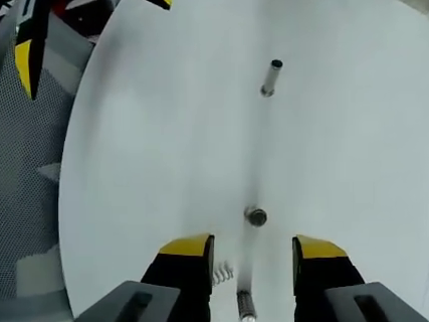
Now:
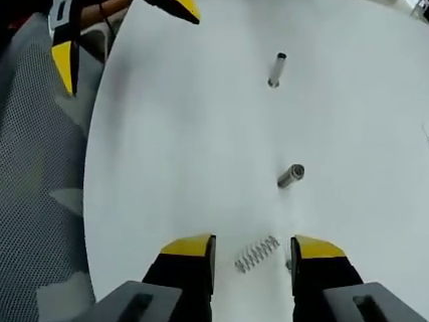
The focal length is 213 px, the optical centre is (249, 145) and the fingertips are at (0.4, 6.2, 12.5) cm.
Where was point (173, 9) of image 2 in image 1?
out of view
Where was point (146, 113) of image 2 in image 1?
[128, 104]
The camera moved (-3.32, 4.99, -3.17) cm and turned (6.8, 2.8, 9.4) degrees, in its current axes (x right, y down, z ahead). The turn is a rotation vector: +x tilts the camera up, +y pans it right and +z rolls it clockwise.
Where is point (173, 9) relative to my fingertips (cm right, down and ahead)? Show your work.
Match in image 1: out of view, so can't triangulate
Depth by eye ≈ 16.7 cm
Right of the camera ≈ -7.4 cm
Down from the camera ≈ -13.2 cm
From the fingertips = (right, down, depth) − fingertips = (-7.4, -13.2, 16.7) − (0.4, 6.2, 12.5) = (-7.8, -19.4, 4.2) cm
Would the fingertips close on that exact spot? no
